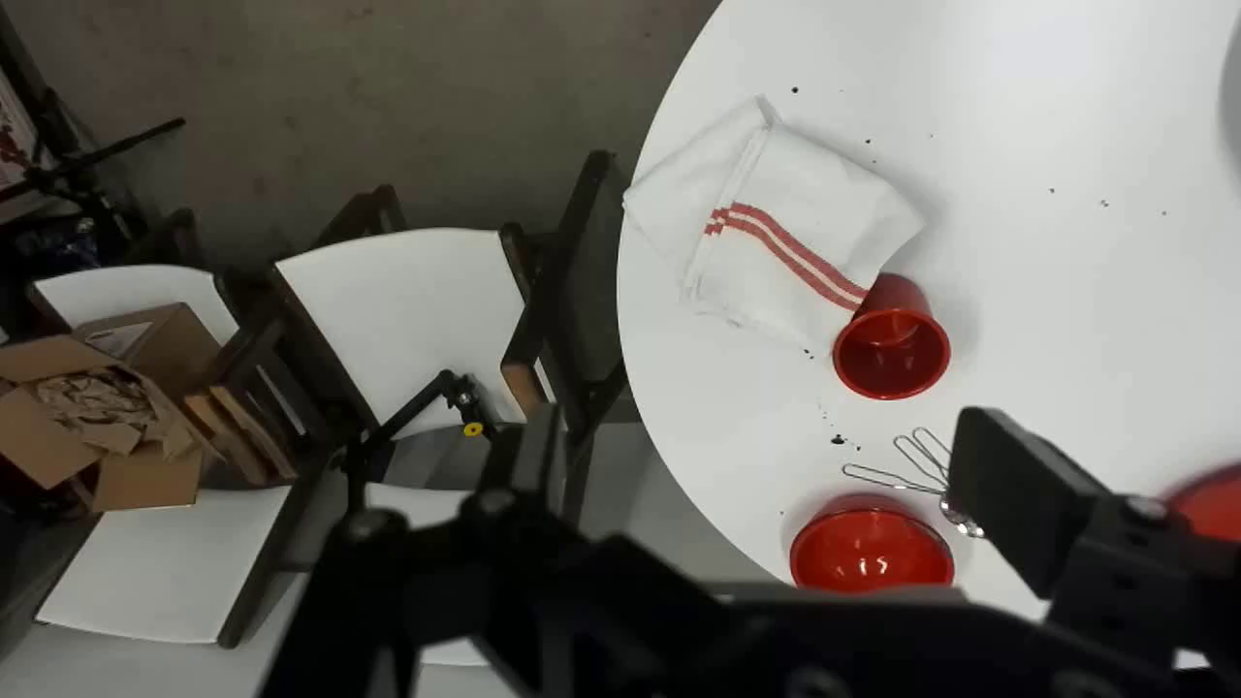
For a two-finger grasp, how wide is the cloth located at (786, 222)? It measures about 21.0 centimeters.
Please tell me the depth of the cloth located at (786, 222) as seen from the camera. 59.6 centimeters, roughly.
